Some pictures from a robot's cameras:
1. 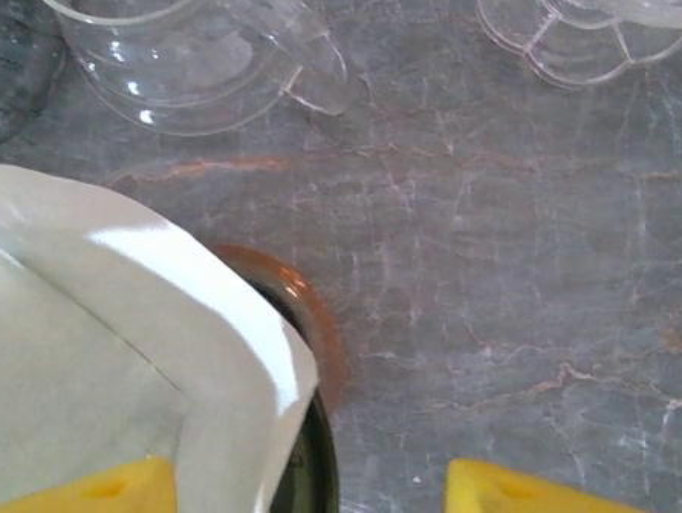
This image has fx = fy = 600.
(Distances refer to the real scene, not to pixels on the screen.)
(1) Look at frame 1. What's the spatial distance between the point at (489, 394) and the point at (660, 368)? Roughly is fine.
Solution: approx. 74 mm
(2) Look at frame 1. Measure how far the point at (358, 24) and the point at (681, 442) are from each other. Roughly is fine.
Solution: approx. 230 mm
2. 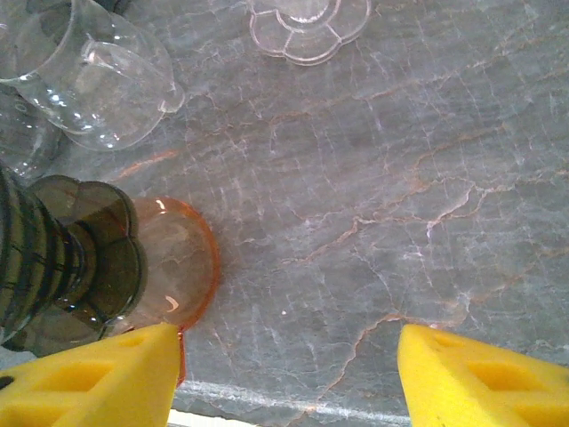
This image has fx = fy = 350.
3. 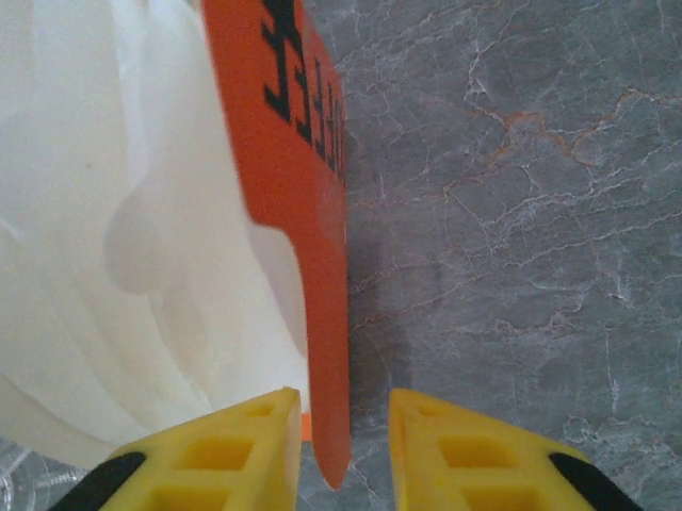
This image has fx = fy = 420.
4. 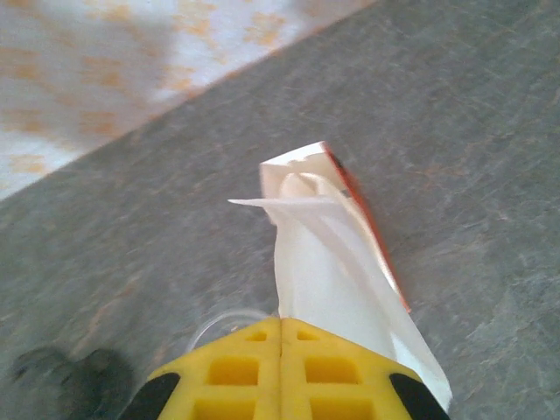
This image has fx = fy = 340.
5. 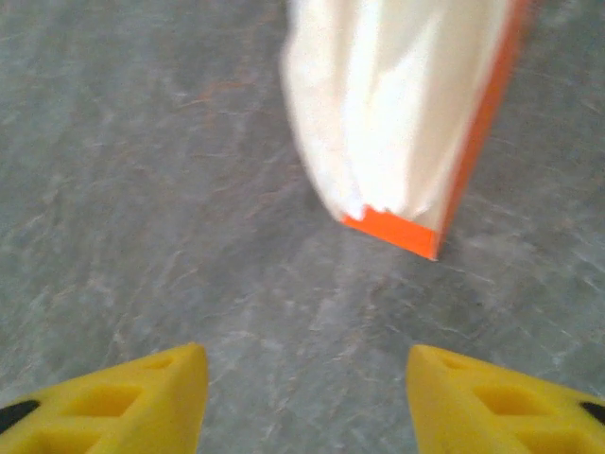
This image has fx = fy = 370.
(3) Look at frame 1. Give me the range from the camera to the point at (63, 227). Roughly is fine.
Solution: approx. 95 mm
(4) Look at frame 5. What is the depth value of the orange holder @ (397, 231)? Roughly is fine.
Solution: approx. 192 mm
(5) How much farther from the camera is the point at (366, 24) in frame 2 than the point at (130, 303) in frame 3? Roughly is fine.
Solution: 92 mm
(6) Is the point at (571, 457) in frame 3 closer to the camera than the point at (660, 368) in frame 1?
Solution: yep
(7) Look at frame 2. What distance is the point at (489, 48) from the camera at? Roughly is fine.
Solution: approx. 237 mm
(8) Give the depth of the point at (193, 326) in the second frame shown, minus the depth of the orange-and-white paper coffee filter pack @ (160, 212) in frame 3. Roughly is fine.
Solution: 88 mm
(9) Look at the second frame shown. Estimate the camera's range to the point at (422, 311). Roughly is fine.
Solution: approx. 220 mm
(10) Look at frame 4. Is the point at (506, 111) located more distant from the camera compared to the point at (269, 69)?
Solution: nope
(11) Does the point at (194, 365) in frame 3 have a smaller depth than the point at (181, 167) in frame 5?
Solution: yep
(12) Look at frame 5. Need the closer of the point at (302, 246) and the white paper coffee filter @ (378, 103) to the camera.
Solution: the white paper coffee filter @ (378, 103)
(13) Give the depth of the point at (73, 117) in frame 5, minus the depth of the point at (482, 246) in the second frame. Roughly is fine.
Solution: 63 mm
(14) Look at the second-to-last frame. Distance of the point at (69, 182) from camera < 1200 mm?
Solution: yep
